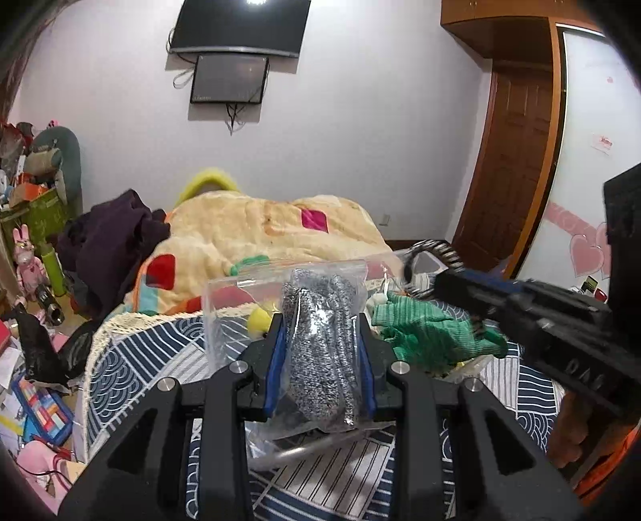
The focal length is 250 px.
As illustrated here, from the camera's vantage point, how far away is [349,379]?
0.306 ft

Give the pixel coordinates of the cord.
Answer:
(441, 251)

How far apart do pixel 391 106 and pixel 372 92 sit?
177mm

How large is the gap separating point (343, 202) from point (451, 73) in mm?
1733

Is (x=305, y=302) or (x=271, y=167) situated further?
(x=271, y=167)

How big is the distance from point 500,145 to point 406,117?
933 millimetres

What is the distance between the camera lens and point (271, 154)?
4.421ft

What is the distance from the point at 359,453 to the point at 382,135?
68.71 inches

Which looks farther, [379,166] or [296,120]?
[379,166]

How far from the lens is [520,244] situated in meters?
1.017

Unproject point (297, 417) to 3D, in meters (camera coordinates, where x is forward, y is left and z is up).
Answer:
(0.095, 0.011, -0.071)

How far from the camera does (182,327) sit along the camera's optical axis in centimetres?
24.6

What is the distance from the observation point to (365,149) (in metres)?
1.535

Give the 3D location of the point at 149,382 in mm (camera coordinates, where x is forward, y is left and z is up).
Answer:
(176, 169, -121)

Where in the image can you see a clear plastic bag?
(224, 321)

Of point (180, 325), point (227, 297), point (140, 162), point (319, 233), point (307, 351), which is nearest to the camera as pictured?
point (307, 351)

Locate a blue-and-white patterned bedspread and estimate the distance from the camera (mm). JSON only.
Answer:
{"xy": [140, 361], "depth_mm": 192}

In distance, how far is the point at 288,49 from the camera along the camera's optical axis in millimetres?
975

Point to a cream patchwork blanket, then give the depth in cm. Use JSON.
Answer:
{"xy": [261, 229], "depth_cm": 65.2}

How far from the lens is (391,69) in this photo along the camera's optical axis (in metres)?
1.257

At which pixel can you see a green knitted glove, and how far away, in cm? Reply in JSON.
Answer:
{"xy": [433, 333], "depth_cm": 16.1}

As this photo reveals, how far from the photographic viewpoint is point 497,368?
0.722ft
